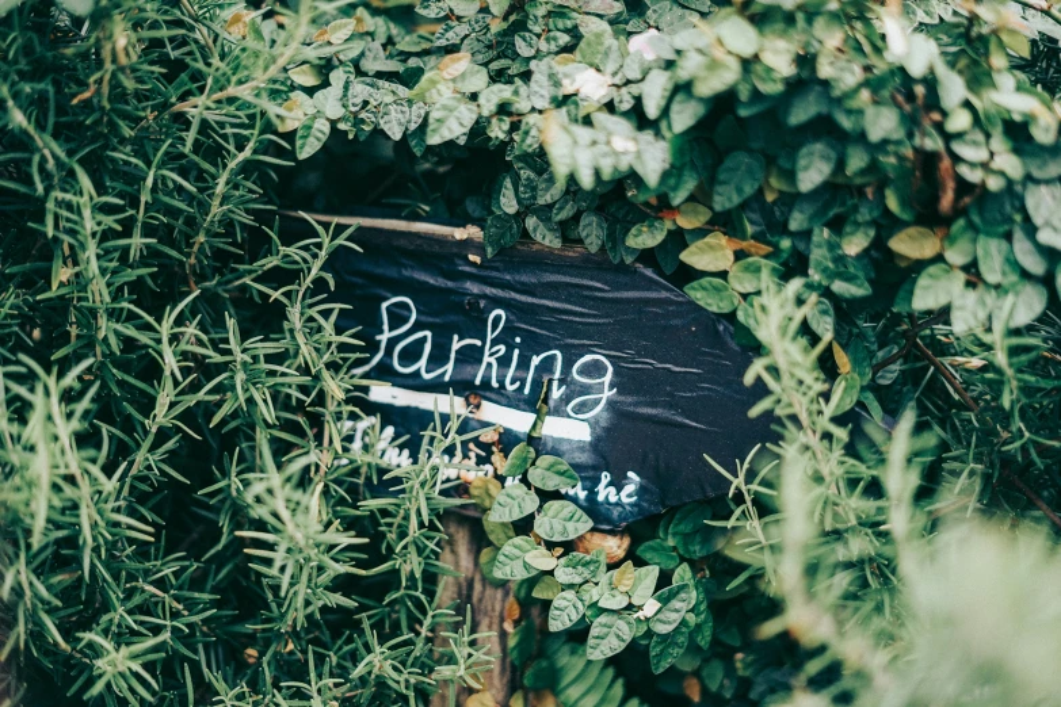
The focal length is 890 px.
How wide do my fingers need to spread to hold the wooden post located at [479, 602]? Tell me briefly.
About 5.2 cm, judging by the image.
Depth of the brown stem located at [946, 375] from the viewer? Tell me briefly.
Somewhere near 63.5 cm.
Next, the distance between the brown stem located at [946, 375] and the wooden post located at [479, 602]. Answer in a sentence.
They're about 37.9 cm apart.
Compute the depth of the wooden post located at [479, 602] in camera coordinates. Tell me briefly.
Somewhere near 67.1 cm.
